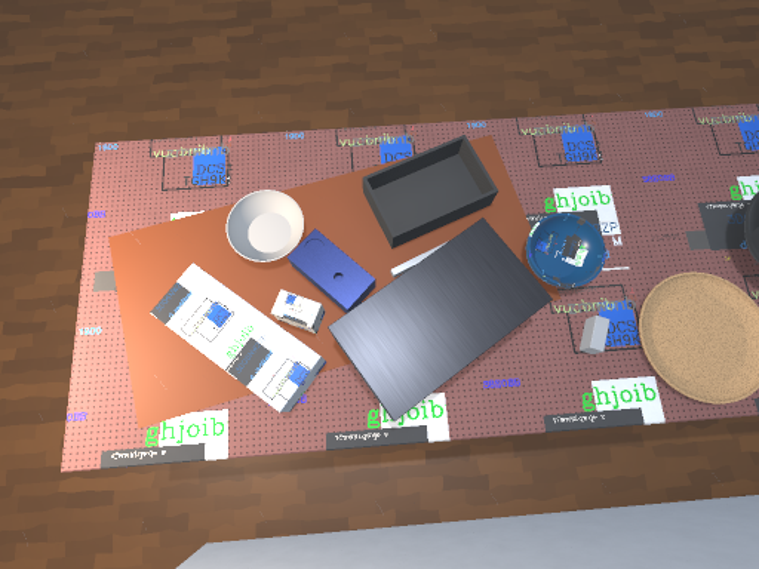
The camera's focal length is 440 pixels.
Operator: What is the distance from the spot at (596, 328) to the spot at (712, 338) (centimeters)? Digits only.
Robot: 19.6
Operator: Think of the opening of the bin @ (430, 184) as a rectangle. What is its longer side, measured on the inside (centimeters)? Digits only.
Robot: 17.1
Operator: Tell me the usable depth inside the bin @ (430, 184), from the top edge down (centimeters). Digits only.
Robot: 4.5
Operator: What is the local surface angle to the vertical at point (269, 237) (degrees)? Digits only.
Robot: 90
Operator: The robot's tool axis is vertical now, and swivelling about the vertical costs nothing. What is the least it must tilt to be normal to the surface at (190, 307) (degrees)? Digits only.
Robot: 0
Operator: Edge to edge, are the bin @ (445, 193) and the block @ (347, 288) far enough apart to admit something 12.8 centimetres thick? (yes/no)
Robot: no
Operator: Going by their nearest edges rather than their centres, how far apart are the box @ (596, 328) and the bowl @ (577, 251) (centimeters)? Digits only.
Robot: 4.8
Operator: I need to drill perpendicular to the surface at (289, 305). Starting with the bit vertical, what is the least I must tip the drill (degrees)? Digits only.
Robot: 0
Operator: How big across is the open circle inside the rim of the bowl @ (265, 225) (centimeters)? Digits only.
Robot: 11.6
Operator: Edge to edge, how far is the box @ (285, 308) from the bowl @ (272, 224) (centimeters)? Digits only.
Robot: 5.4
